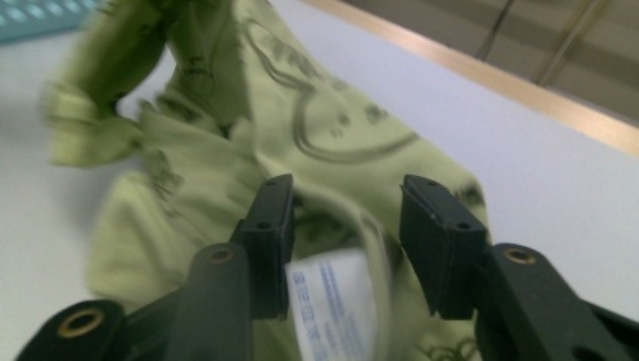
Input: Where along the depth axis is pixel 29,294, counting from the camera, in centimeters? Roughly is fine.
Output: 16 cm
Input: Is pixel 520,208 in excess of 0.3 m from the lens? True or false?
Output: False
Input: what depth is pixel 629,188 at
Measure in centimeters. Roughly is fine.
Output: 25 cm
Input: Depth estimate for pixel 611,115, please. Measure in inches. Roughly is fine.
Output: 45 in
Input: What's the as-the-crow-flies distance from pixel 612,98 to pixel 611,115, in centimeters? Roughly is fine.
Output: 6 cm
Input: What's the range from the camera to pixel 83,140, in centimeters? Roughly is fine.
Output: 17 cm
